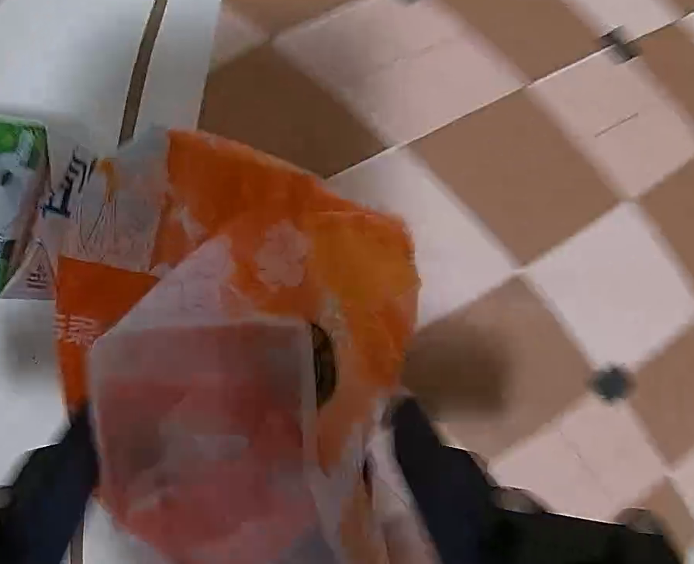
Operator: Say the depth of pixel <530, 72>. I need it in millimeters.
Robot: roughly 147 mm
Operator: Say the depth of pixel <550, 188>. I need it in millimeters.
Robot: roughly 146 mm
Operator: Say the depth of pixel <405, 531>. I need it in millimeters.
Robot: roughly 141 mm
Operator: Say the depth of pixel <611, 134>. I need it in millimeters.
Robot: roughly 147 mm
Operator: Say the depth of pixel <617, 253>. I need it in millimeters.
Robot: roughly 146 mm
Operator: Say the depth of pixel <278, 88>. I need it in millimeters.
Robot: roughly 143 mm
